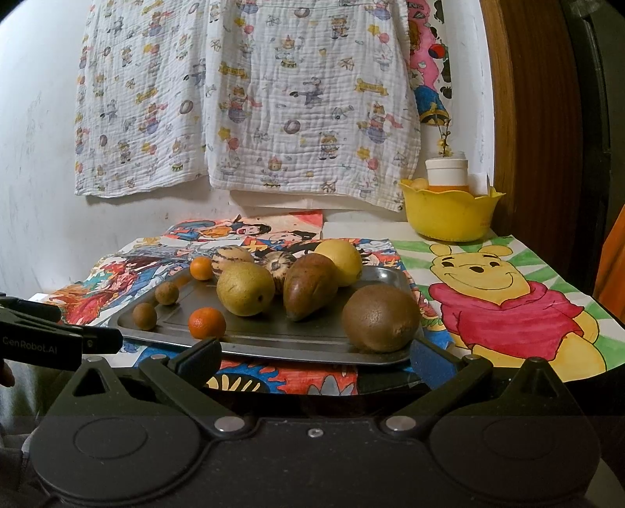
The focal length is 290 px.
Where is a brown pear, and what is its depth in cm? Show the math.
Pixel: (310, 286)
Endpoints: (283, 300), (337, 267)
Size in the image = √((337 − 283)² + (300 − 267)²) = 63 px
Real size ≈ 6.3 cm
Depth = focal length × real size ÷ size in the image = 290 × 6.3 ÷ 63 = 29.0 cm
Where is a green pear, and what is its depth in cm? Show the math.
Pixel: (245, 288)
Endpoints: (218, 277), (272, 300)
Size in the image = √((272 − 218)² + (300 − 277)²) = 59 px
Real size ≈ 5.8 cm
Depth = focal length × real size ÷ size in the image = 290 × 5.8 ÷ 59 = 28.5 cm
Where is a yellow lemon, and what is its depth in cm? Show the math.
Pixel: (340, 256)
Endpoints: (326, 239), (357, 280)
Size in the image = √((357 − 326)² + (280 − 239)²) = 51 px
Real size ≈ 6.0 cm
Depth = focal length × real size ÷ size in the image = 290 × 6.0 ÷ 51 = 34.1 cm
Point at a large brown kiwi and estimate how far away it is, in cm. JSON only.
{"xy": [381, 317], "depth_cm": 19.6}
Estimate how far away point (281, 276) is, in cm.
31.5
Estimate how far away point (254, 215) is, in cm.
68.6
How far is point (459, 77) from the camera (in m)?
0.513
